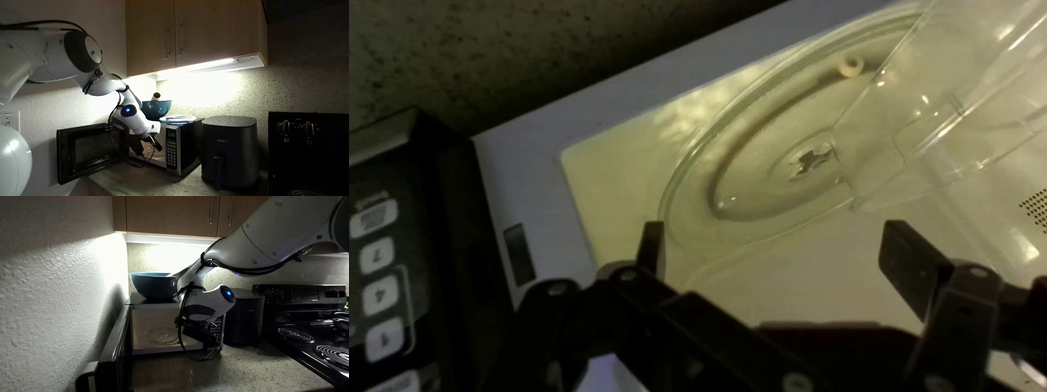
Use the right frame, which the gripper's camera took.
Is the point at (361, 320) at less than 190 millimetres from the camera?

yep

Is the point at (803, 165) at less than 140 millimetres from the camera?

nope

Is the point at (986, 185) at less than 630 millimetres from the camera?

yep

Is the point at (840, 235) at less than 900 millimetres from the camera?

yep

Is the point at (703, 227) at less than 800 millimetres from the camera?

yep

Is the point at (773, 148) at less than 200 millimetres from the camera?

nope

